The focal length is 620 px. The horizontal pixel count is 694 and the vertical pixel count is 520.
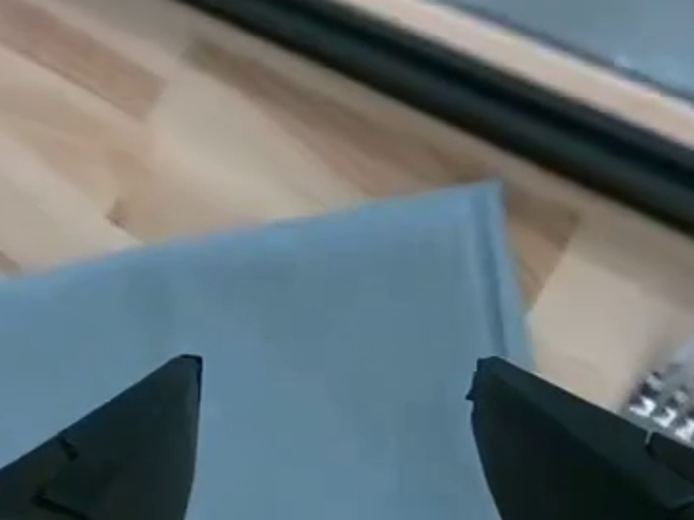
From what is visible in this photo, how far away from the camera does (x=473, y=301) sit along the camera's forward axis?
0.704ft

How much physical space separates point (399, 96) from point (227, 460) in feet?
0.491

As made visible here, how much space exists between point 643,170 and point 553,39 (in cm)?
6.2

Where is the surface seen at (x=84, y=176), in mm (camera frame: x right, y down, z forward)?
(-114, -37, 263)

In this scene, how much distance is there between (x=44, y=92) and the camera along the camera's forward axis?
0.907 ft

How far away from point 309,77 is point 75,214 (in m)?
0.115

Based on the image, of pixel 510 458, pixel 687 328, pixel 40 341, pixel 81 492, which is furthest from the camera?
pixel 40 341

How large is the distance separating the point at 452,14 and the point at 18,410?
23.0cm

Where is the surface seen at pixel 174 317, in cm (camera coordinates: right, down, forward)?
(-6.5, 2.2, 23.0)

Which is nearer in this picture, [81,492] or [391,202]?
[81,492]

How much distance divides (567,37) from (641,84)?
0.032 m

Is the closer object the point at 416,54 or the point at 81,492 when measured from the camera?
the point at 81,492

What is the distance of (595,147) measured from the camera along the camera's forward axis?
0.222 metres

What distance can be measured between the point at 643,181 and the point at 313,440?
0.459 ft

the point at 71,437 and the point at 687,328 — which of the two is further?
the point at 687,328

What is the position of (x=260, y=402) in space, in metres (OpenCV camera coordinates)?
(-0.031, 0.051, 0.217)

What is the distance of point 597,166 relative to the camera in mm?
220

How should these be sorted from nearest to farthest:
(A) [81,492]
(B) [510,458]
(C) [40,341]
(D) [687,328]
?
(A) [81,492] → (B) [510,458] → (D) [687,328] → (C) [40,341]

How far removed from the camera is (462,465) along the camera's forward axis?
200 mm

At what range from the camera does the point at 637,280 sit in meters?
0.218

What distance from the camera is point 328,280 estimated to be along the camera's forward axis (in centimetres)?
22.5

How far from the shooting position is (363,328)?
21.9 centimetres

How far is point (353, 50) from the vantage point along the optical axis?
0.803 ft
